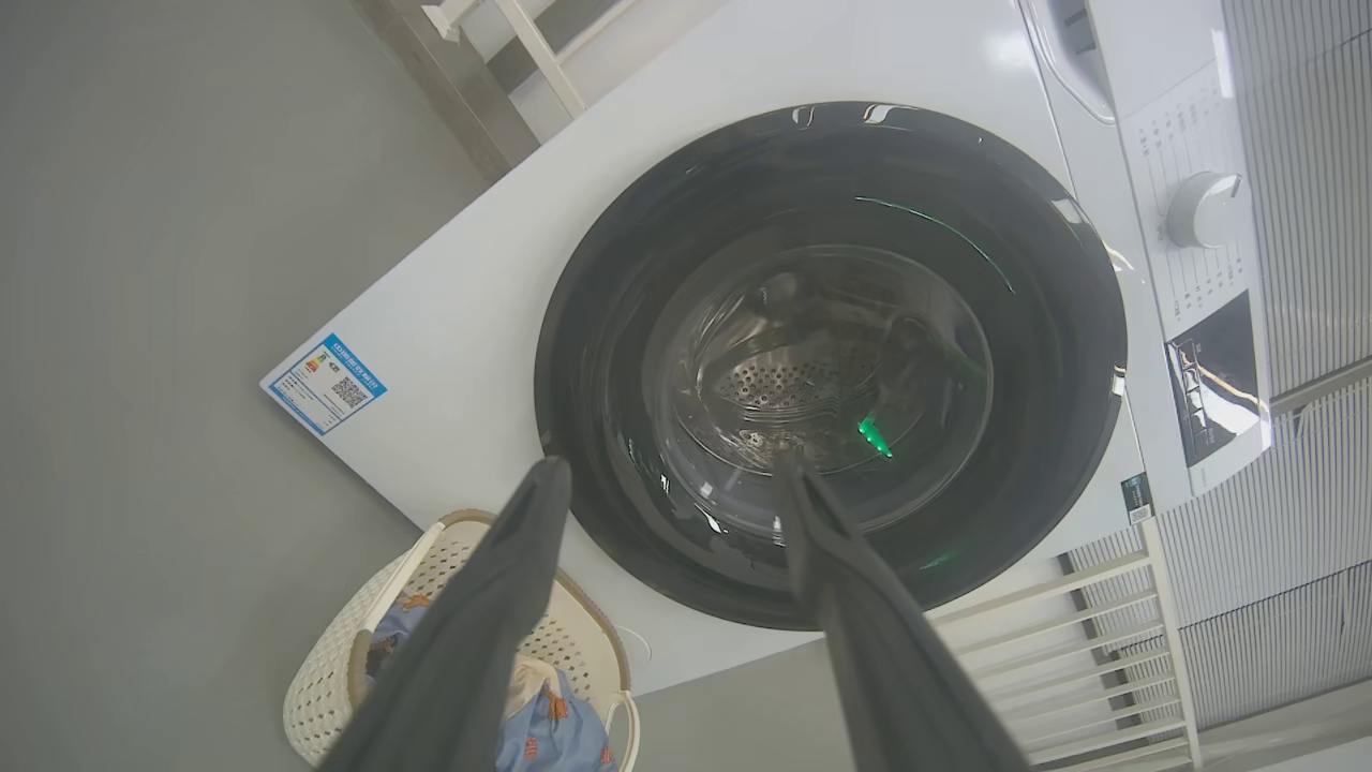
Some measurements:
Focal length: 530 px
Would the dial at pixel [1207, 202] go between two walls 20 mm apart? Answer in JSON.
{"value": false}

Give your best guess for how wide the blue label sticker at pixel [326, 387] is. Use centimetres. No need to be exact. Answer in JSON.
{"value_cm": 7}

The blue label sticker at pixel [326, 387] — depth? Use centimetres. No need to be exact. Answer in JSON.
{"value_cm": 50}

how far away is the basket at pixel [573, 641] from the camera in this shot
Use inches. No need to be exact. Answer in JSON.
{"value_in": 24}

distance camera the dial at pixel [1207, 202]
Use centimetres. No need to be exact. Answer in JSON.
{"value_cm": 37}

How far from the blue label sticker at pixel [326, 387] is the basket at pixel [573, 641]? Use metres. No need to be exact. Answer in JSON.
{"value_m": 0.38}

